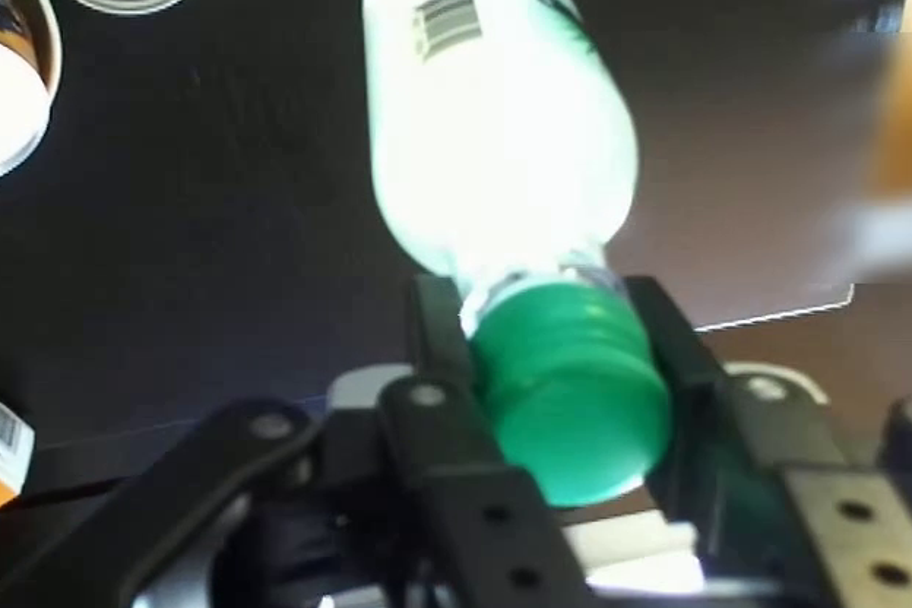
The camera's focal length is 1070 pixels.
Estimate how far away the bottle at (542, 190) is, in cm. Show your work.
Real size ~ 4.5 cm
Edge pixels: (413, 256), (635, 144)
Apparent size = sqrt((635 - 413)**2 + (256 - 144)**2) = 249 px
Depth = focal length * real size / apparent size = 1070 * 4.5 / 249 = 19.3 cm
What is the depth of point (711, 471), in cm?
13.0
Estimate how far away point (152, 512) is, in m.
0.10
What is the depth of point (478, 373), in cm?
15.0
